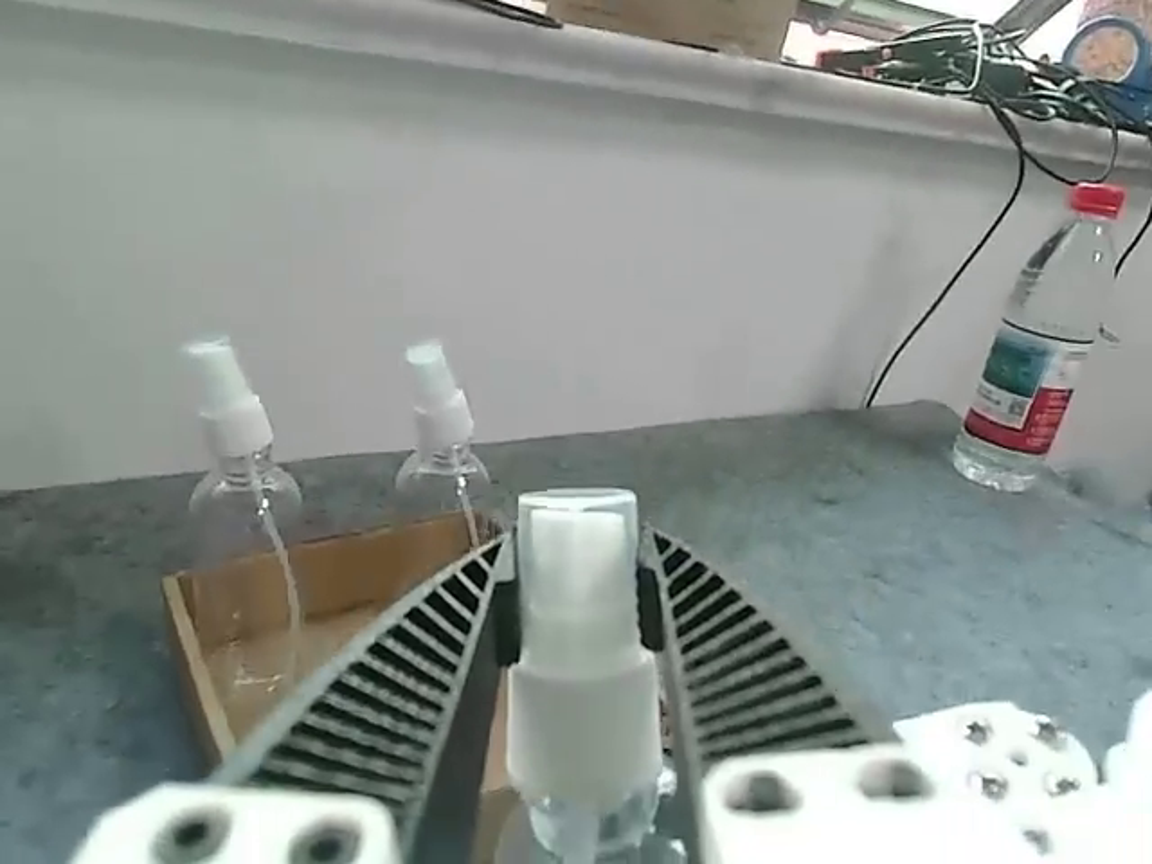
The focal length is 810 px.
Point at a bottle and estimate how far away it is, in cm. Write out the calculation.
Pixel: (1053, 314)
Endpoints: (988, 487), (1103, 186)
Apparent size = √((1103 − 988)² + (487 − 186)²) = 322 px
True size ≈ 21.9 cm
Distance = focal length × true size ÷ apparent size = 810 × 21.9 ÷ 322 = 55.1 cm
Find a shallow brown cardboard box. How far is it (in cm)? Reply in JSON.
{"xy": [357, 575], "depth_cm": 37.7}
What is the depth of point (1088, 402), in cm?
84.1
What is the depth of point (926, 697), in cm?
38.4
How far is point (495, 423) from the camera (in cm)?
56.5
